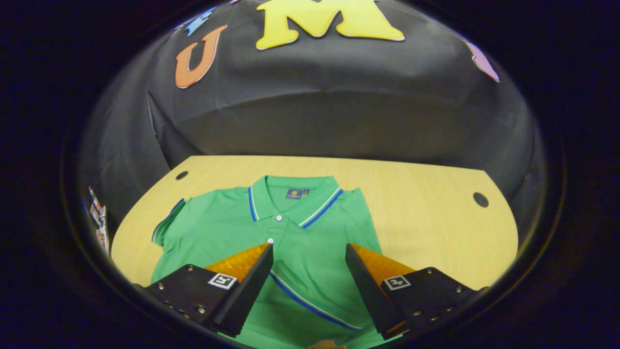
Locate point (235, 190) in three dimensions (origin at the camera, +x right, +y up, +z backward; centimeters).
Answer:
(-15.7, -2.9, -30.0)

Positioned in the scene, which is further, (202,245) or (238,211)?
(238,211)

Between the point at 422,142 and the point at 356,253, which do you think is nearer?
the point at 356,253

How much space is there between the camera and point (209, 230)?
211mm

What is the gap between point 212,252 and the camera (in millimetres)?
172

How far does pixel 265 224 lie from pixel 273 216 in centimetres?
2.0

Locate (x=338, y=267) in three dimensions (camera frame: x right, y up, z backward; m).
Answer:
(0.034, -0.123, -0.160)

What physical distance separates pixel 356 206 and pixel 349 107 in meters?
0.232

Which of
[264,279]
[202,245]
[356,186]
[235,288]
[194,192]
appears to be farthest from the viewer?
[194,192]

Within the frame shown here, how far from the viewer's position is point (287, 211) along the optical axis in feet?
0.807

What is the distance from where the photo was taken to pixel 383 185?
0.930ft

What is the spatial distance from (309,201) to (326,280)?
147mm

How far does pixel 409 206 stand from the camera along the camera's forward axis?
8.97 inches

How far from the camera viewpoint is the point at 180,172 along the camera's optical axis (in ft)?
1.438

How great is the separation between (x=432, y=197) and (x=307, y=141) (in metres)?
0.326

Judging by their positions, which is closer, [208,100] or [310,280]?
[310,280]

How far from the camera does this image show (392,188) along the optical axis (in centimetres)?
27.4

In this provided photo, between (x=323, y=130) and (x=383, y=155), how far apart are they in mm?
167

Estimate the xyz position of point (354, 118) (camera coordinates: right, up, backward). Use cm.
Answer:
(9.7, 15.2, -31.4)

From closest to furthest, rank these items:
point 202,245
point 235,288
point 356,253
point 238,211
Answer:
1. point 235,288
2. point 356,253
3. point 202,245
4. point 238,211

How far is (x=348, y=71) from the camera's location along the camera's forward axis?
0.240 meters

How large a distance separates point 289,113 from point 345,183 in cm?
22.6

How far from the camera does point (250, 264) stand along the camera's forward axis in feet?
0.326
